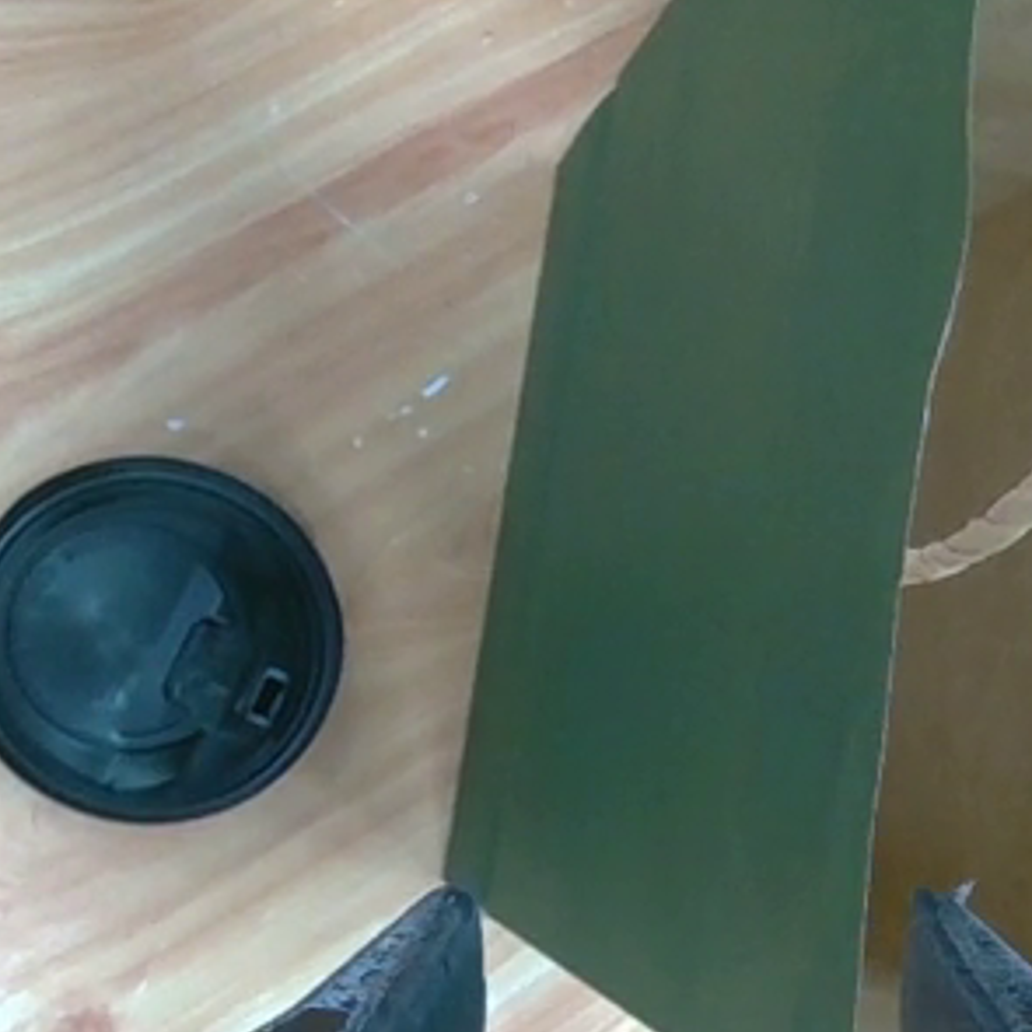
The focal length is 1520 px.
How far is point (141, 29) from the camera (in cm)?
39.2
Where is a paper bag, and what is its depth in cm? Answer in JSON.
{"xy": [911, 190], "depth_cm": 18.1}
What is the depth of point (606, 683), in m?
0.291
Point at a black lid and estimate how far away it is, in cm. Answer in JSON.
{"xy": [148, 599], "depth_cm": 38.6}
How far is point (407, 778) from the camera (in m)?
0.423
